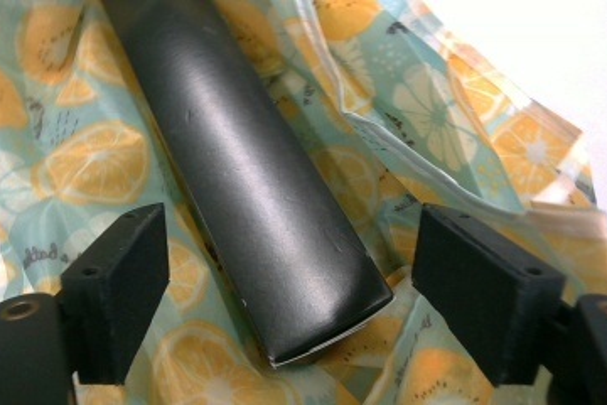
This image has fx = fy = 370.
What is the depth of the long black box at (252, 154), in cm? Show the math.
True size ≈ 4.7 cm
Endpoints: (185, 189), (292, 134)
Size in the image = √((292 − 185)² + (189 − 134)²) = 120 px
Depth = focal length × true size / size in the image = 370 × 4.7 / 120 = 14.5 cm
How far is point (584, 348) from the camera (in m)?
0.058
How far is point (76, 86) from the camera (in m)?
0.169
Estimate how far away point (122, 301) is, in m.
0.072
